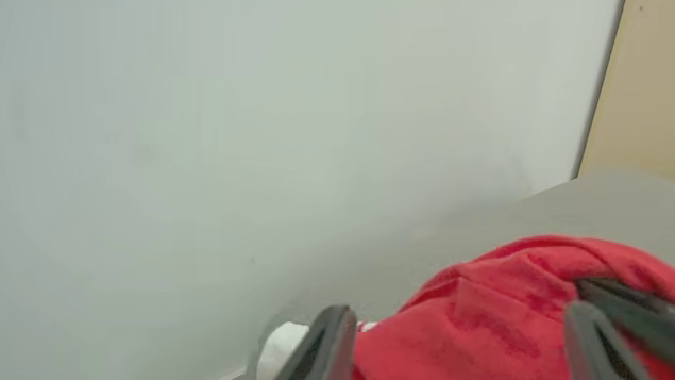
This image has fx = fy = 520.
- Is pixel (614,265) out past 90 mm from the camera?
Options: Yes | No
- Yes
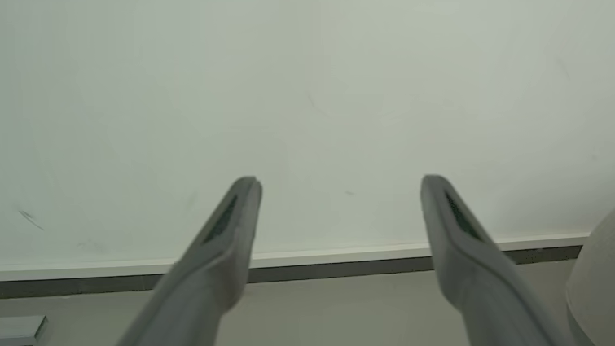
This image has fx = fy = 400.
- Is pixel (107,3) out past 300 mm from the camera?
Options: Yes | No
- Yes
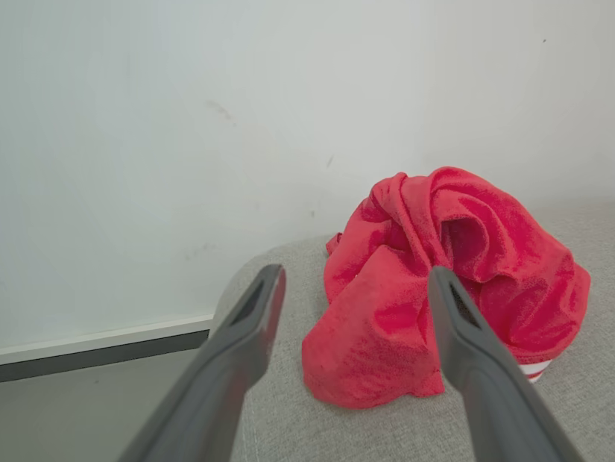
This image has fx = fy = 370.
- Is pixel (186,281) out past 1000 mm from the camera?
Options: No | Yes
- No
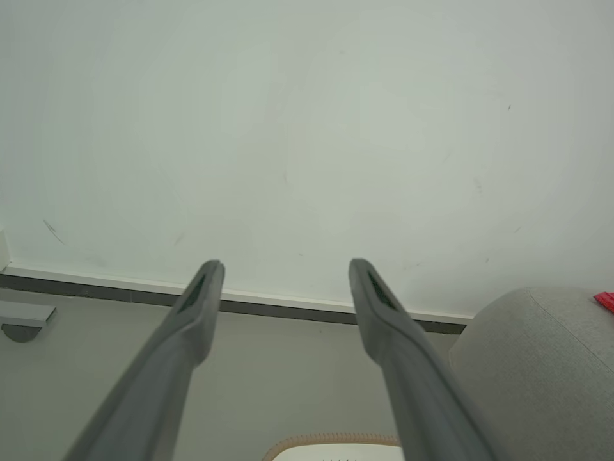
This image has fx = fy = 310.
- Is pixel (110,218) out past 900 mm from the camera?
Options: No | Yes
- No
